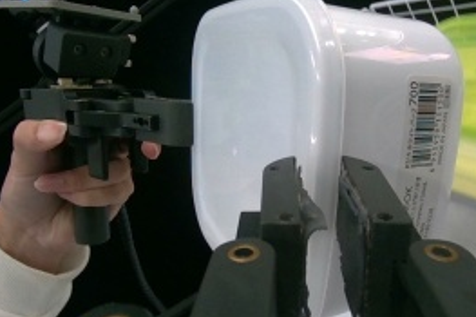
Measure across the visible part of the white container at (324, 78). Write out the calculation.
Physical span: about 13.1 cm
Edge pixels: (192, 153), (455, 153)
Apparent span = 455 - 192 = 263 px
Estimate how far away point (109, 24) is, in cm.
28.1
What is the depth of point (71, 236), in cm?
31.0
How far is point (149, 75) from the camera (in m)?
1.080
